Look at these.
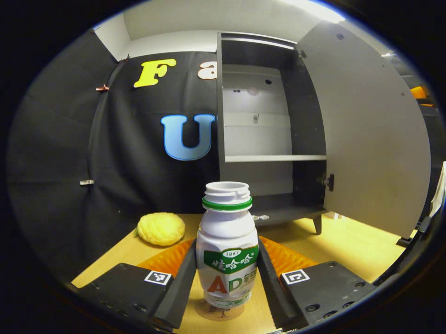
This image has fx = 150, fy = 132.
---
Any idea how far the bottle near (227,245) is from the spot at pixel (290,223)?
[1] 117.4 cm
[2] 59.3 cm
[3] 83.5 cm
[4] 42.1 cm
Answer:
2
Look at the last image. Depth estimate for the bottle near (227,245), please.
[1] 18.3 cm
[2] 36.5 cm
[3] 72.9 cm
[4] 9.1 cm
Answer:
4
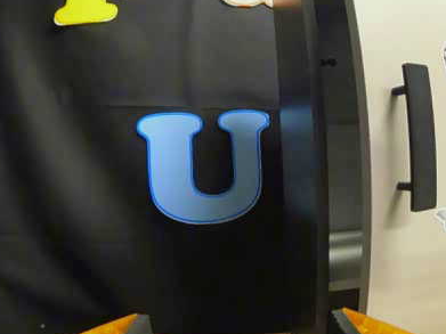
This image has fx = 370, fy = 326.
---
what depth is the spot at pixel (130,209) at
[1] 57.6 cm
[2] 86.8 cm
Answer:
2
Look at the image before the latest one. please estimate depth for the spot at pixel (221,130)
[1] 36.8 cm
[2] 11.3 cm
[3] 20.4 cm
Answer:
1
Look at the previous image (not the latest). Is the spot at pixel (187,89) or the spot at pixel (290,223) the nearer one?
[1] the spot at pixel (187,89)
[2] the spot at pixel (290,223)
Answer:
2
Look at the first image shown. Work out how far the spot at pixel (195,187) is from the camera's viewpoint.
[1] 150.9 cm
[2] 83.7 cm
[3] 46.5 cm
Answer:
2
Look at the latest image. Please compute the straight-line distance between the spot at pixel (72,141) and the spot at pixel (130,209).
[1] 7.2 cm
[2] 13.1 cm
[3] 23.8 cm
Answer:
3
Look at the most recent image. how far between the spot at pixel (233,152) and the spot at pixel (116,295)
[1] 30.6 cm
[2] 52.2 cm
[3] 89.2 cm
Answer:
2
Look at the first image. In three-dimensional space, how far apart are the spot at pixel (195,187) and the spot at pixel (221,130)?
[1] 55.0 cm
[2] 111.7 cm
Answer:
1
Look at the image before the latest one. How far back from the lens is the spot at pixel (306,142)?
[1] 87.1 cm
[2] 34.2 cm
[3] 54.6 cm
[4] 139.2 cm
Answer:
3
